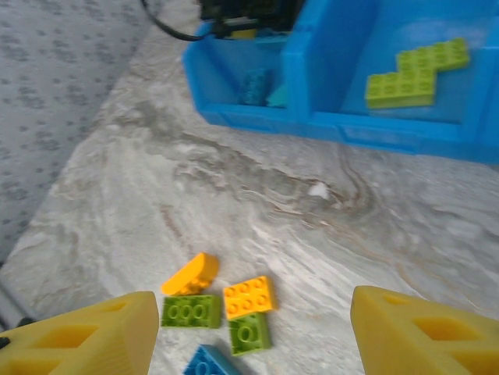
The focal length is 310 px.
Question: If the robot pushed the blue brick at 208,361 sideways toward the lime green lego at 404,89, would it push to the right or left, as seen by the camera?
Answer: right

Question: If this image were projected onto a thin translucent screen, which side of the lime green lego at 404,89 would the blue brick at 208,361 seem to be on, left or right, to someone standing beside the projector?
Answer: left

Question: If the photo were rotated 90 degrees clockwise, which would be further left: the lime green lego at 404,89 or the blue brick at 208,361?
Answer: the blue brick

